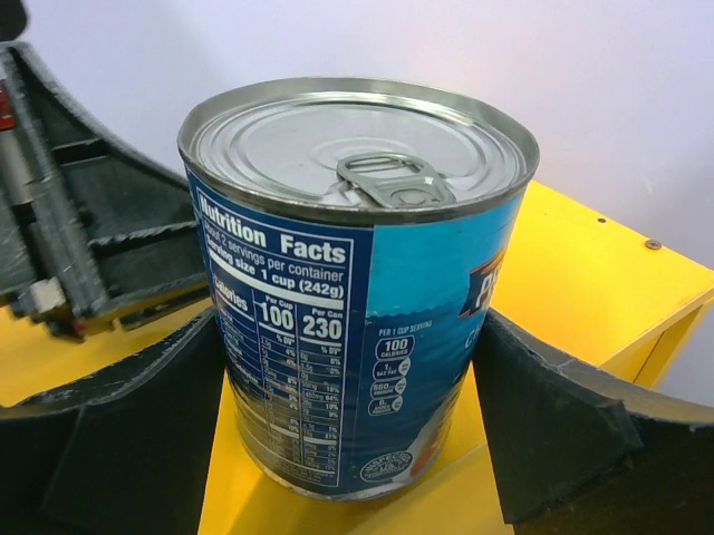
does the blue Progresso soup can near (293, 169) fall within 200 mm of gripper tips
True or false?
True
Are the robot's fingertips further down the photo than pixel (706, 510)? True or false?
False
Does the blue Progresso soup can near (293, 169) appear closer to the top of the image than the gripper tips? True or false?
True
